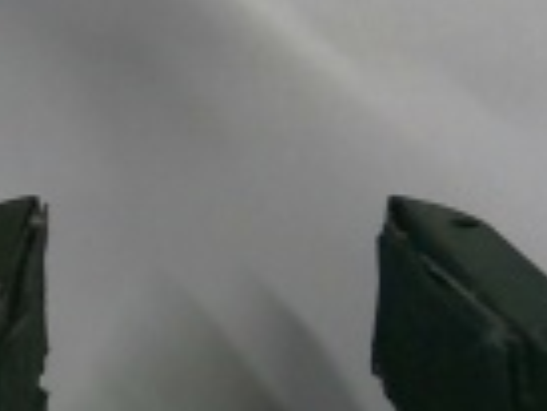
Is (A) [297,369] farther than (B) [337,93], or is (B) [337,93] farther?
(B) [337,93]

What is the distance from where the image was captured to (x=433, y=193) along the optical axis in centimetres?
14.3

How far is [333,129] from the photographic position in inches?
5.85

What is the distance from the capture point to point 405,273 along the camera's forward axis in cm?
9.4

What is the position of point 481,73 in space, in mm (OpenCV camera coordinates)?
(35, -23, 158)

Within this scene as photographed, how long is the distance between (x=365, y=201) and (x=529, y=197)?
2.6cm

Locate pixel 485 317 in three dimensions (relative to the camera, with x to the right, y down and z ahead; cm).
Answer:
(1.8, 1.0, 7.9)

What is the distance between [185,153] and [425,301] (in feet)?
0.209

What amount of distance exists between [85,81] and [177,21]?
22mm

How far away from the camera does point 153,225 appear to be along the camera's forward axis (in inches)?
5.28

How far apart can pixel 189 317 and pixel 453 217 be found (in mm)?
46

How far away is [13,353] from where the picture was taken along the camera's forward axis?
75 mm

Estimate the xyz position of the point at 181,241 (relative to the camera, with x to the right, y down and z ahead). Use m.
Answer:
(-0.014, 0.006, 0.133)

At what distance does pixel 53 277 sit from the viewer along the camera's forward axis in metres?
0.127

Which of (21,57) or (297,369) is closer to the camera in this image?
(297,369)

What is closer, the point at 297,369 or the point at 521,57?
the point at 297,369

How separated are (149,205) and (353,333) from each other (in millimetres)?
37

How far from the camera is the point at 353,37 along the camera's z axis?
0.526 ft

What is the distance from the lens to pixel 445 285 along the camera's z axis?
0.282ft

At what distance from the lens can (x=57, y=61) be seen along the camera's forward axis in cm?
15.0

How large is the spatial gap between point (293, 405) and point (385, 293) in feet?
0.099
